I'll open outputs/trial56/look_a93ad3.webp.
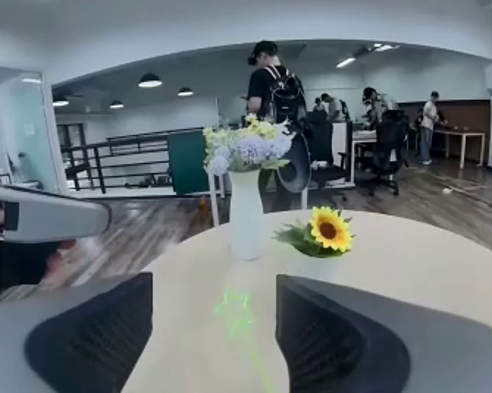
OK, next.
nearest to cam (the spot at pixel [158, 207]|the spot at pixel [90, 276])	the spot at pixel [90, 276]
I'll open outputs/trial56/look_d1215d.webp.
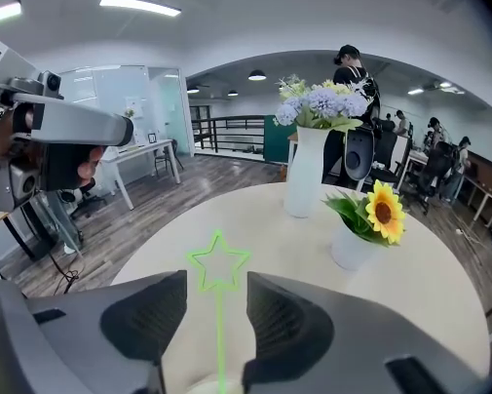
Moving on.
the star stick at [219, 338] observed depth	0.16m
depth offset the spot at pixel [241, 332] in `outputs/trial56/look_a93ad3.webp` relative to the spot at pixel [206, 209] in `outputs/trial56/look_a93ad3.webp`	-2.35m
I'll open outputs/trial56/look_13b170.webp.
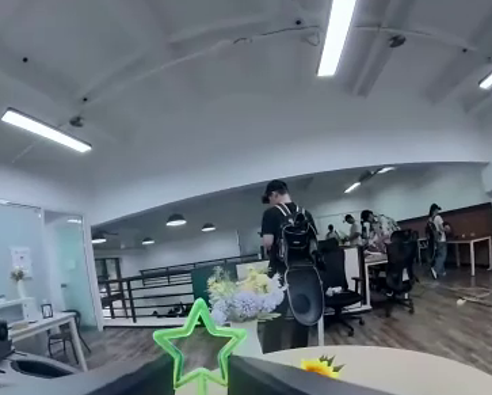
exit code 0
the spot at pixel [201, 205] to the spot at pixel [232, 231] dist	0.87m
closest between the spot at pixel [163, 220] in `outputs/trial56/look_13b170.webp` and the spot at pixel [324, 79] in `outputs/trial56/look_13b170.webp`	the spot at pixel [324, 79] in `outputs/trial56/look_13b170.webp`
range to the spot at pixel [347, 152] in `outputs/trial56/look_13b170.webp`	3.11m
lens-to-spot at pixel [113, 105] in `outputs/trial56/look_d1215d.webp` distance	1.71m
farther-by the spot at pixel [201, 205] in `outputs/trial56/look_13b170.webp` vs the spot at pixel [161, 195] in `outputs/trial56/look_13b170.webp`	1.26m
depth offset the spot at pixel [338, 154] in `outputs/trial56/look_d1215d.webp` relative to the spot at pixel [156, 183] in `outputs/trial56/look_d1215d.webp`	-0.93m
